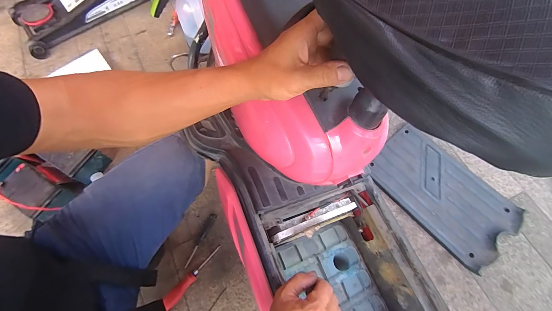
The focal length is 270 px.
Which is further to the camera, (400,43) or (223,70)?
(223,70)

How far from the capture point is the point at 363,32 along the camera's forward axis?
175mm

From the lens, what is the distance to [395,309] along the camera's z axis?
51.8 centimetres

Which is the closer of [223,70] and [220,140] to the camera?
[223,70]

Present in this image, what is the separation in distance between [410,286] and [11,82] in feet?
1.99

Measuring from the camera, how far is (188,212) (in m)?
0.78

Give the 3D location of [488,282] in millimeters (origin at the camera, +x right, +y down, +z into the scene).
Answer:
(545, 327, 697)

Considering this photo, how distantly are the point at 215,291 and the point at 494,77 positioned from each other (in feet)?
2.40

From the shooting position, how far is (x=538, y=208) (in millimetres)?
770

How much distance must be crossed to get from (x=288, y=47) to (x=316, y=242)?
41.6cm

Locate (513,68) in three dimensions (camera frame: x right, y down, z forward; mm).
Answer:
(121, -44, 138)

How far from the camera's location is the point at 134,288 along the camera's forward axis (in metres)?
0.49

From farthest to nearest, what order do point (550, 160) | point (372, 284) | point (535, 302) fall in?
point (535, 302)
point (372, 284)
point (550, 160)

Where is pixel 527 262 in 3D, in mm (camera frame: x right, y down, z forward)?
(664, 281, 714)

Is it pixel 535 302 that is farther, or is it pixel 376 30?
pixel 535 302

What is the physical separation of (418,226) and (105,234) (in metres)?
0.75

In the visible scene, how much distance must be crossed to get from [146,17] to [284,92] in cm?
104.9

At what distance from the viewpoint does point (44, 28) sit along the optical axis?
969 mm

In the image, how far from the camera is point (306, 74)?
0.888 feet

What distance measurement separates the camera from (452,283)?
70.1cm

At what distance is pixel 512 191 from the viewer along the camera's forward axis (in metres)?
0.78

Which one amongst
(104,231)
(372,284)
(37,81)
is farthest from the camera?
(372,284)

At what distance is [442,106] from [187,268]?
72.8 cm
